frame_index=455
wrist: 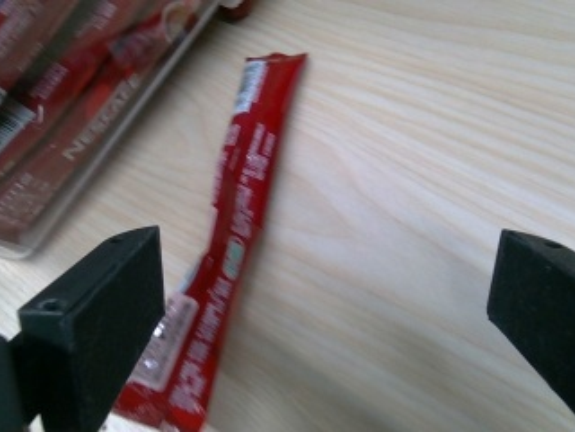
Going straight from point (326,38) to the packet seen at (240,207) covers 3.9 inches.
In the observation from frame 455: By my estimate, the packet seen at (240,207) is 5.0 inches from the camera.
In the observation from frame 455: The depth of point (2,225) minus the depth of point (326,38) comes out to -2.1 inches.
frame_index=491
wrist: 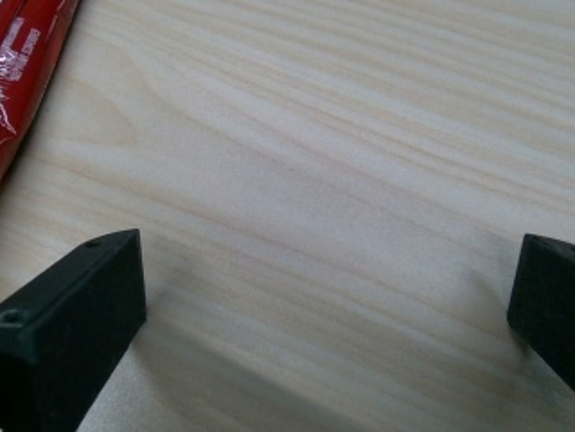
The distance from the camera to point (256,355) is 3.7 inches.
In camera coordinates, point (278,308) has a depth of 3.9 inches.
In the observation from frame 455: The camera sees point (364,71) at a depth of 6.6 inches.
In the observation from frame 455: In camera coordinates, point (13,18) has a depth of 3.9 inches.
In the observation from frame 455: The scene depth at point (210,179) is 5.9 inches.
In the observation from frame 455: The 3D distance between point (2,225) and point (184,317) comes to 2.8 inches.
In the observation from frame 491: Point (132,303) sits 3.0 inches from the camera.
